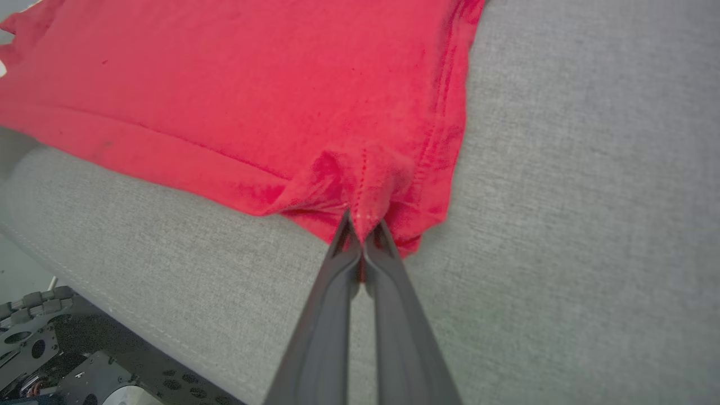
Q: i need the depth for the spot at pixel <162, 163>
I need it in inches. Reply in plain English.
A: The camera is separated from the spot at pixel <162, 163> by 6.7in.
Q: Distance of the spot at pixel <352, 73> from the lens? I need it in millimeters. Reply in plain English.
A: The distance from the camera to the spot at pixel <352, 73> is 166mm.
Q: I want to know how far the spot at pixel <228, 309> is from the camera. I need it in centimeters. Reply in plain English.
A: The spot at pixel <228, 309> has a depth from the camera of 14.7cm.
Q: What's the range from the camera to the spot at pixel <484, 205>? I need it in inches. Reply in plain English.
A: Along the camera's viewing axis, the spot at pixel <484, 205> is 5.2in out.
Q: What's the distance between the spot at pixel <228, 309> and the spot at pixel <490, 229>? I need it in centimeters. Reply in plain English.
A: distance from the spot at pixel <228, 309> to the spot at pixel <490, 229> is roughly 14.2cm
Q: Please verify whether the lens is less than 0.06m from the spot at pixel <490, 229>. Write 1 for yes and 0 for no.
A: 0
